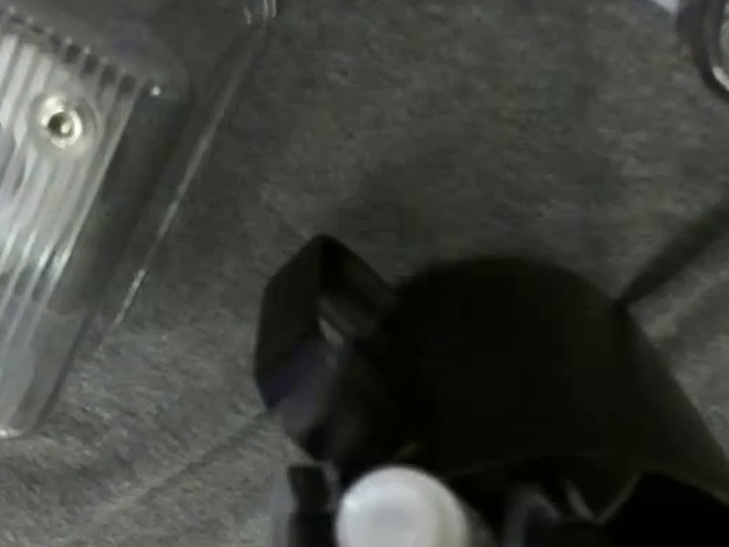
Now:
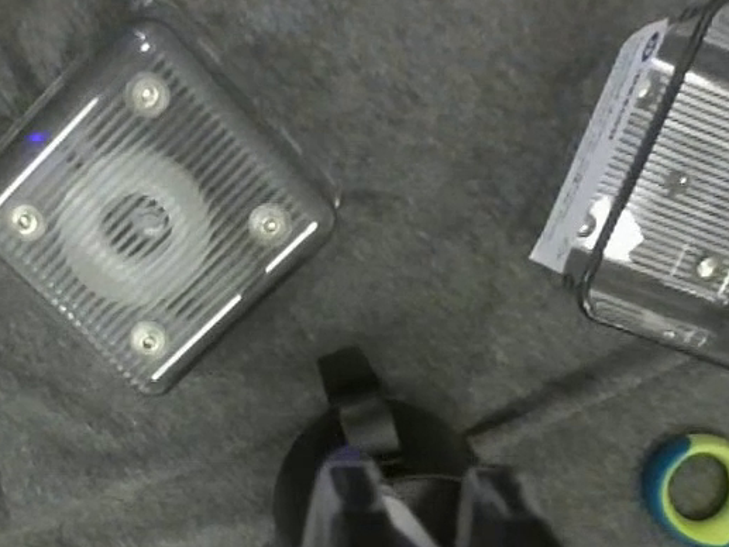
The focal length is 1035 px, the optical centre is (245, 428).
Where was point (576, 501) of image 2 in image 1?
out of view
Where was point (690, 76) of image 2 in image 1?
out of view
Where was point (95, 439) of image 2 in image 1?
[65, 450]
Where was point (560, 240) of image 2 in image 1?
out of view
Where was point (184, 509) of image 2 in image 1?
[218, 509]
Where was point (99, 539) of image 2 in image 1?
out of view
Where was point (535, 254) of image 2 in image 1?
out of view
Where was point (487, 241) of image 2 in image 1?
out of view
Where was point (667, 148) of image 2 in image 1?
out of view
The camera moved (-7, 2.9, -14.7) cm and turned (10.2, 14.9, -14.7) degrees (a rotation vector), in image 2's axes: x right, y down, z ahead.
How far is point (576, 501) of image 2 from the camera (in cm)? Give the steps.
Match in image 1: out of view, so can't triangulate
Depth ~ 43.4 cm
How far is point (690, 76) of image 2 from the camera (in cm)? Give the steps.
Match in image 1: out of view, so can't triangulate
Depth ~ 31.5 cm
